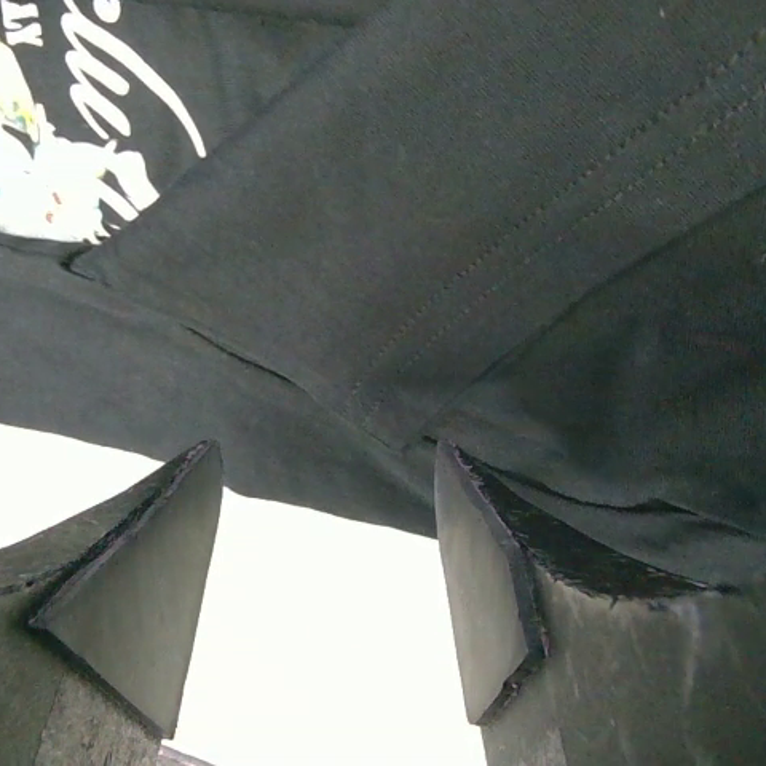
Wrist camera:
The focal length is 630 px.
### Given the gripper's current pointing direction, how far ahead of the fingertips is the black cloth at [524, 232]?
Looks like 0.036 m.

### Could you tell me how far to the left or right the black cloth at [524, 232] is from the fingers?
Roughly 0.045 m right for the black cloth at [524, 232].

